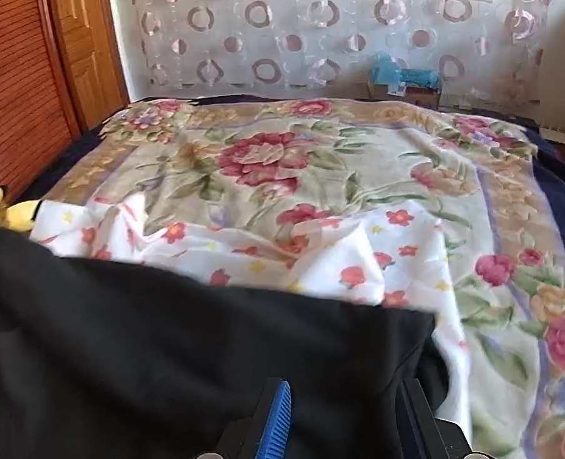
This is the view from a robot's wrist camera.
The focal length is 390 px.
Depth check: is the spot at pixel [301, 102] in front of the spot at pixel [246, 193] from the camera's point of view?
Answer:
no
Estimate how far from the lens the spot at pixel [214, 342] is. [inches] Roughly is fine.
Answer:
8
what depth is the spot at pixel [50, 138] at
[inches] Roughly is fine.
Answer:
43
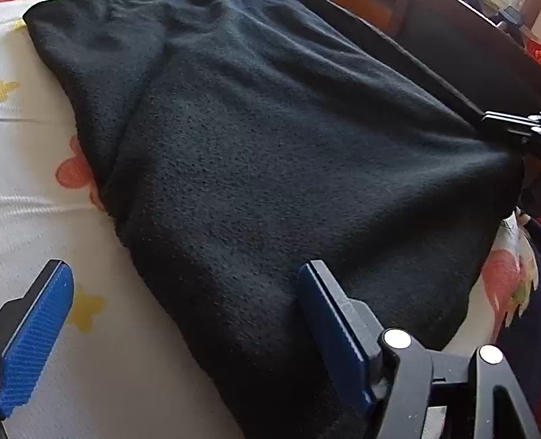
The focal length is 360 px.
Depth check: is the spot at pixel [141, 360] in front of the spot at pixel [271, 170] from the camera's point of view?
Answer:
yes
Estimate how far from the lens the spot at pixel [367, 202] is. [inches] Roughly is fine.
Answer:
6
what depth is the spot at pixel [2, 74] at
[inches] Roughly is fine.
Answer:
6
